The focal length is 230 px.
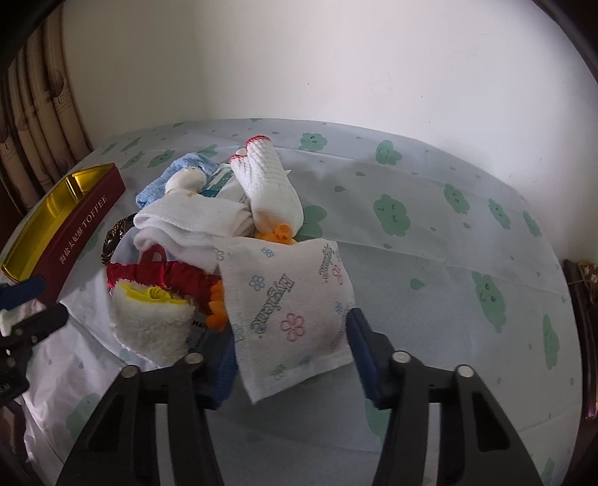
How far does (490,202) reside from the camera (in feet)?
0.884

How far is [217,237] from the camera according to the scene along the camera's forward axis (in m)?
0.142

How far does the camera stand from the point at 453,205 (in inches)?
10.12

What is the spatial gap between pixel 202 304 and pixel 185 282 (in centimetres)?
1.9

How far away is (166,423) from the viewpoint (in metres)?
0.106

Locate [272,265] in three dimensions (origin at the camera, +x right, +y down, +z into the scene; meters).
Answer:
(-0.013, 0.006, 0.120)

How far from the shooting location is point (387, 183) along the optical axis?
0.279 m

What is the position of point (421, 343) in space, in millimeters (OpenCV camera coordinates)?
(94, 68, 149)

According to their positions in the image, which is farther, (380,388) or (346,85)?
(346,85)

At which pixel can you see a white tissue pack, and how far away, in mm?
[290, 303], 118 mm

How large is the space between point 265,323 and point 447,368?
14.3 centimetres

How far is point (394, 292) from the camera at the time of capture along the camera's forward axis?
17.8 centimetres

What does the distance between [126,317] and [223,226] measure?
86mm

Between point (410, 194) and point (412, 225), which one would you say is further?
point (410, 194)

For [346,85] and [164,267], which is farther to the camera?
[346,85]

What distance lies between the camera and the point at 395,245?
211mm

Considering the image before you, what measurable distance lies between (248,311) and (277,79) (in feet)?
1.405

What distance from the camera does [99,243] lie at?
0.699ft
